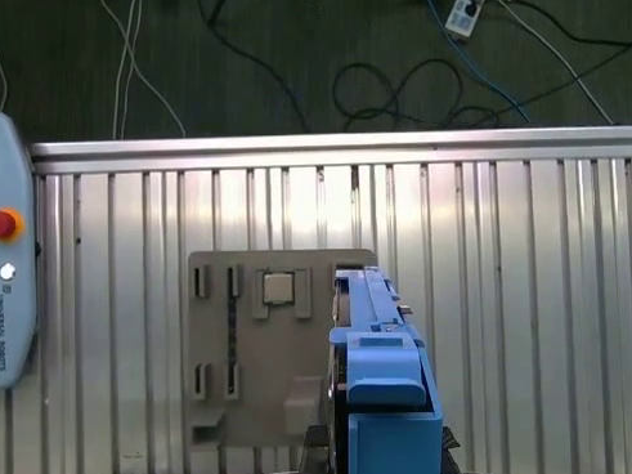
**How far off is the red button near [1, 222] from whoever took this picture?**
54.1 cm

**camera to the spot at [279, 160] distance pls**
59.3 cm

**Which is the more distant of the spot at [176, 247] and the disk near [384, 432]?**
The spot at [176, 247]

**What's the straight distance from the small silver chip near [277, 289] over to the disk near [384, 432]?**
45.9 cm

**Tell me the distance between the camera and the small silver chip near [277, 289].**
56.4 cm

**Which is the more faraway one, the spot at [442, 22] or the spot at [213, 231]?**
The spot at [442, 22]

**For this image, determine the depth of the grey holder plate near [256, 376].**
56.5 cm

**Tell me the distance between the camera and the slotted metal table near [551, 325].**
56.7 cm

